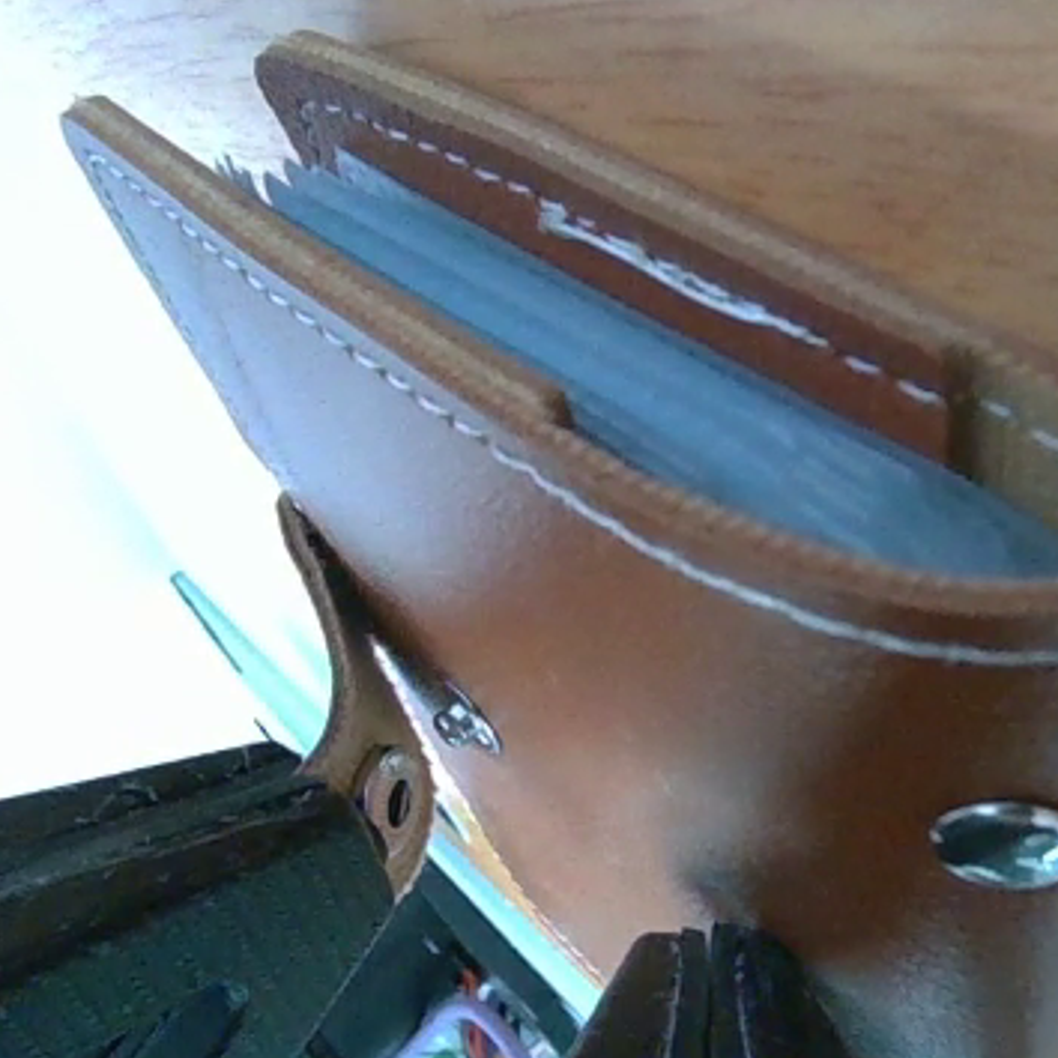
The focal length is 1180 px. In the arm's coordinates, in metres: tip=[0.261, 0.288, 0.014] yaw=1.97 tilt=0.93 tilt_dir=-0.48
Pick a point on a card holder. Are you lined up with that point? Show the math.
Card holder: pixel (703, 715)
Spot straight below the gripper: (736, 962)
Offset right in the picture ≈ -0.003 m
Offset up in the picture ≈ 0.041 m
Picture right, in the arm's axes = (cos(yaw), sin(yaw)) = (cos(1.97), sin(1.97)) = (-0.389, 0.921)
Picture up, in the arm's axes = (-sin(yaw), cos(yaw)) = (-0.921, -0.389)
Move = offset right · picture right + offset up · picture up = -0.003 · (-0.389, 0.921) + 0.041 · (-0.921, -0.389) = (-0.037, -0.019) m
Goal = tip + move = (0.261, 0.288) + (-0.037, -0.019) = (0.224, 0.269) m
Length of the move = √((-0.037)² + (-0.019)²) = 0.042 m
Lined up (within 0.02 m)? 0.042 ≥ 0.02, so no
